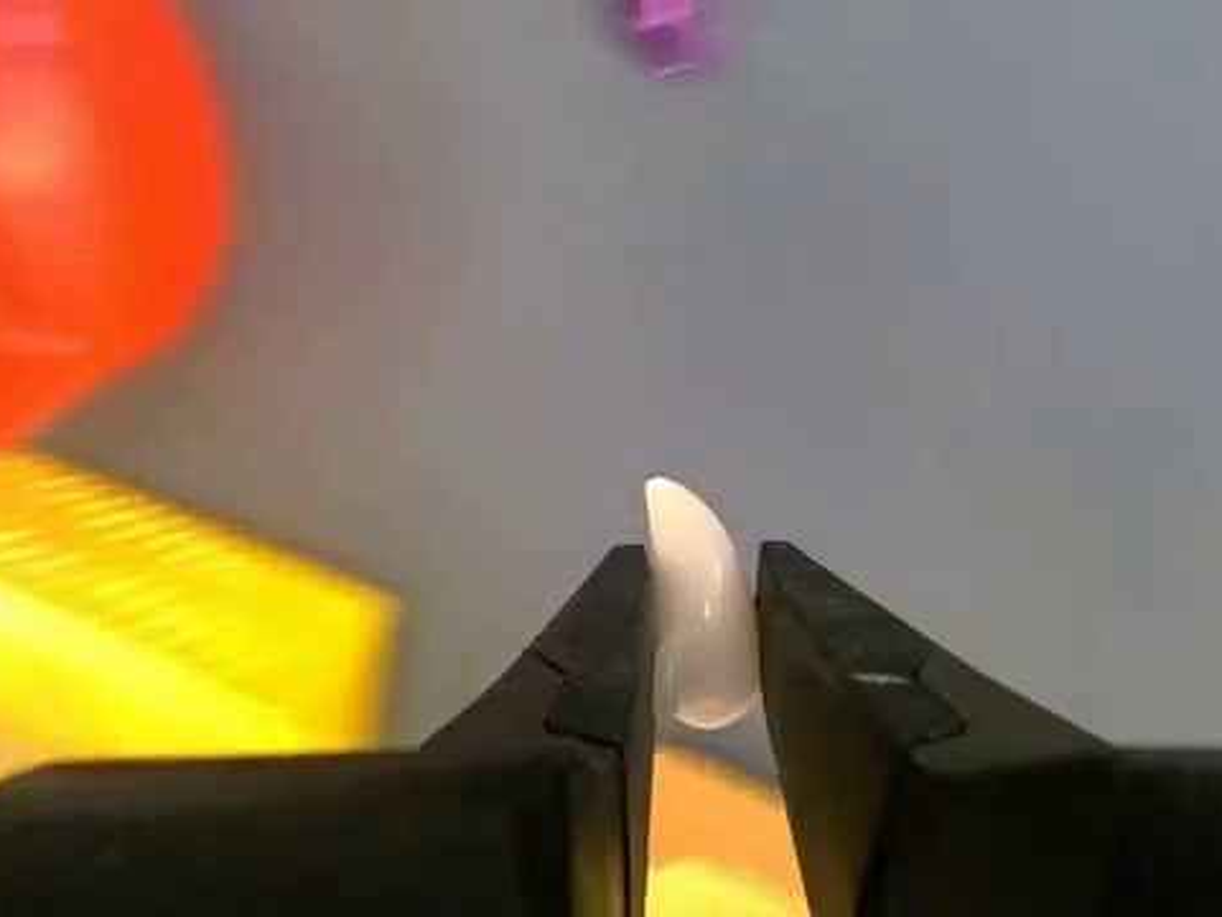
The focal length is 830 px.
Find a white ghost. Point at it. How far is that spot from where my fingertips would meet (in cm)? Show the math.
Where the fingertips would meet: at (700, 598), depth ≈ 10.9 cm
White ghost: at (696, 612), depth ≈ 9.9 cm
Ahead = object depth − fingertip depth = 9.9 − 10.9 = -1.0 cm
Right of the fingertips ≈ -0.1 cm
Down from the fingertips ≈ 0.0 cm
Straight-line distance = √(ahead² + right² + down²) = √((-1.0)² + (-0.1)² + 0.0²) = 1.0 cm
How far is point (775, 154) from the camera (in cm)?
14.0
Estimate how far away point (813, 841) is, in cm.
8.3
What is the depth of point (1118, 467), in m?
0.141
